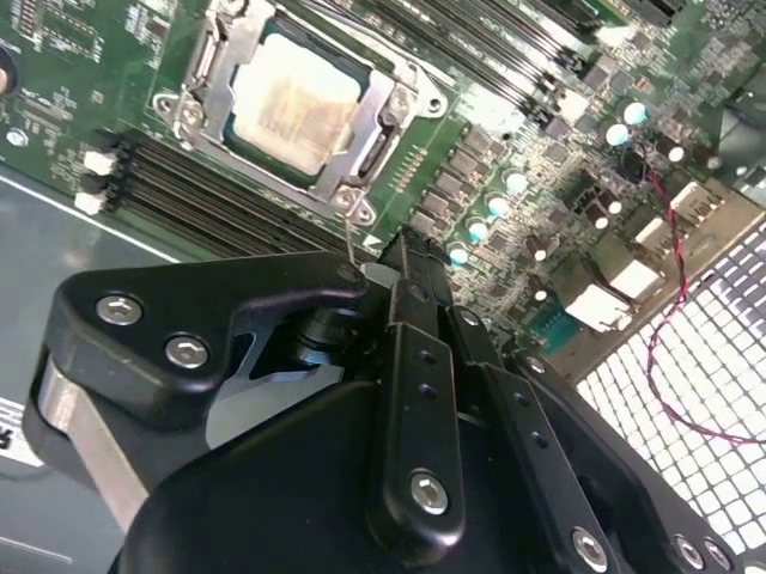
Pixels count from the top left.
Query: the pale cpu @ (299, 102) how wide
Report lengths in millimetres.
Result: 44 mm.
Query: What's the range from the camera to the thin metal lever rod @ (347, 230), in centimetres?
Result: 21.7 cm.
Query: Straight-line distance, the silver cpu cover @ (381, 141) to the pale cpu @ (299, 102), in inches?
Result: 1.4 in.
